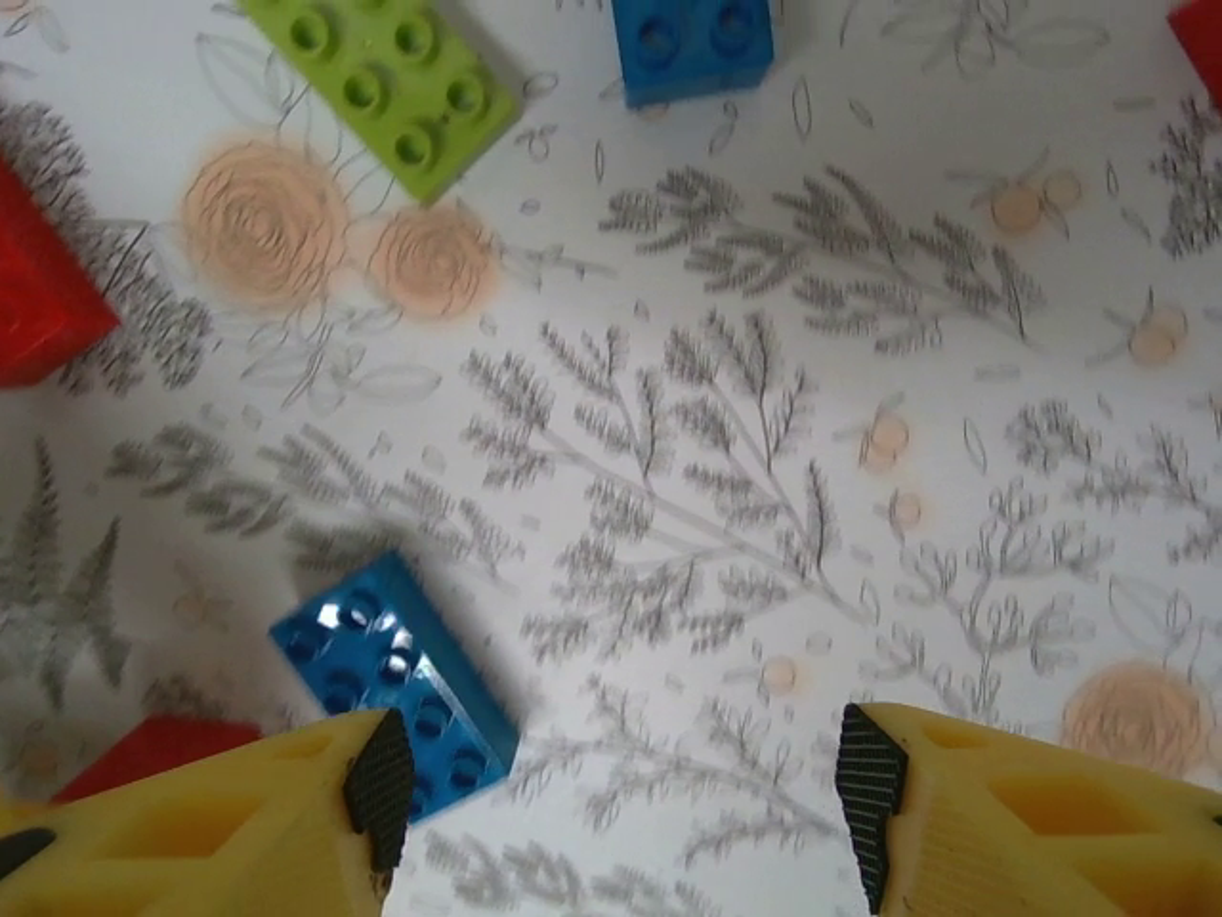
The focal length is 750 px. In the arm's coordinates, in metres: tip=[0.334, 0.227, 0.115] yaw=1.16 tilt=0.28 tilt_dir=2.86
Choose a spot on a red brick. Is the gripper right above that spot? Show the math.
Red brick: pixel (39, 289)
Where the gripper would land: (634, 534)
Offset right in the picture ≈ -0.133 m
Offset up in the picture ≈ 0.064 m
Picture right, in the arm's axes = (cos(yaw), sin(yaw)) = (cos(1.16), sin(1.16)) = (0.399, 0.917)
Picture up, in the arm's axes = (-sin(yaw), cos(yaw)) = (-0.917, 0.399)
Move = offset right · picture right + offset up · picture up = -0.133 · (0.399, 0.917) + 0.064 · (-0.917, 0.399) = (-0.112, -0.096) m
New position = tip + move = (0.334, 0.227) + (-0.112, -0.096) = (0.222, 0.131) m
Distance to move = √((-0.112)² + (-0.096)²) = 0.148 m
Lined up (within 0.02 m)? 0.148 ≥ 0.02, so no
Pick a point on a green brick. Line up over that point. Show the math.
Green brick: pixel (382, 88)
Where the gripper would land: (634, 534)
Offset right in the picture ≈ -0.053 m
Offset up in the picture ≈ 0.106 m
Picture right, in the arm's axes = (cos(yaw), sin(yaw)) = (cos(1.16), sin(1.16)) = (0.399, 0.917)
Picture up, in the arm's axes = (-sin(yaw), cos(yaw)) = (-0.917, 0.399)
Move = offset right · picture right + offset up · picture up = -0.053 · (0.399, 0.917) + 0.106 · (-0.917, 0.399) = (-0.118, -0.006) m
New position = tip + move = (0.334, 0.227) + (-0.118, -0.006) = (0.216, 0.221) m
Distance to move = √((-0.118)² + (-0.006)²) = 0.118 m
Lined up already (within 0.02 m)? 0.118 ≥ 0.02, so no
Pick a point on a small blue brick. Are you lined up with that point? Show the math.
Small blue brick: pixel (695, 42)
Where the gripper would land: (634, 534)
Offset right in the picture ≈ 0.015 m
Offset up in the picture ≈ 0.110 m
Picture right, in the arm's axes = (cos(yaw), sin(yaw)) = (cos(1.16), sin(1.16)) = (0.399, 0.917)
Picture up, in the arm's axes = (-sin(yaw), cos(yaw)) = (-0.917, 0.399)
Move = offset right · picture right + offset up · picture up = 0.015 · (0.399, 0.917) + 0.110 · (-0.917, 0.399) = (-0.095, 0.058) m
New position = tip + move = (0.334, 0.227) + (-0.095, 0.058) = (0.239, 0.285) m
Distance to move = √((-0.095)² + 0.058²) = 0.111 m
Lined up (within 0.02 m)? 0.111 ≥ 0.02, so no
